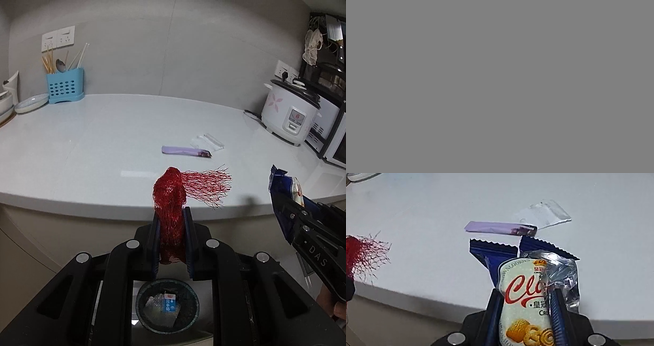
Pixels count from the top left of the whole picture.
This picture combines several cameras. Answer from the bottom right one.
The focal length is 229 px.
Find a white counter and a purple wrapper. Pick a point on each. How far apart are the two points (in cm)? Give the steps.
White counter: pixel (634, 251), depth ≈ 27.6 cm
Purple wrapper: pixel (499, 227), depth ≈ 32.5 cm
Offset across the image ≈ 18.3 cm
Depth offset = 32.5 - 27.6 = 4.9 cm
Straight-line distance = √(offset across the image² + depth offset²) = √(18.3² + 4.9²) = 18.9 cm
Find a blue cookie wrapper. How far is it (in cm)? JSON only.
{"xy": [523, 307], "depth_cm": 9.9}
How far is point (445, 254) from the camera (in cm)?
28.6
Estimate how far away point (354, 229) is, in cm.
35.6
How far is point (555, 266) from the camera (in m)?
0.125
